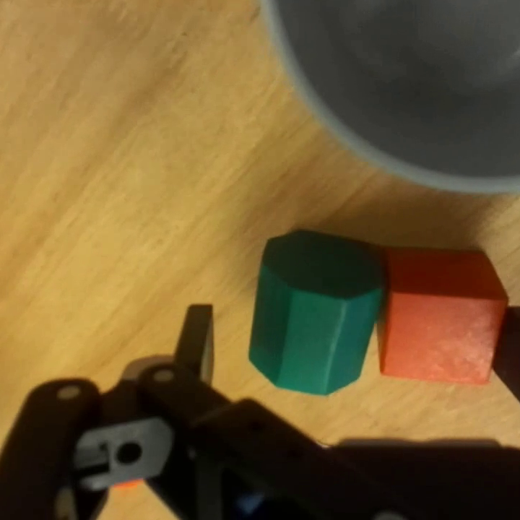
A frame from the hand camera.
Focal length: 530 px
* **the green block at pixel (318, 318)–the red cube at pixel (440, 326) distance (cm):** 3.5
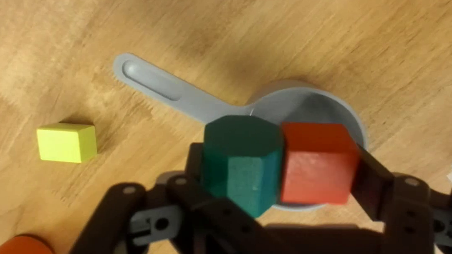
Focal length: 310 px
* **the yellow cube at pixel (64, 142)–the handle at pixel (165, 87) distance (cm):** 10.8
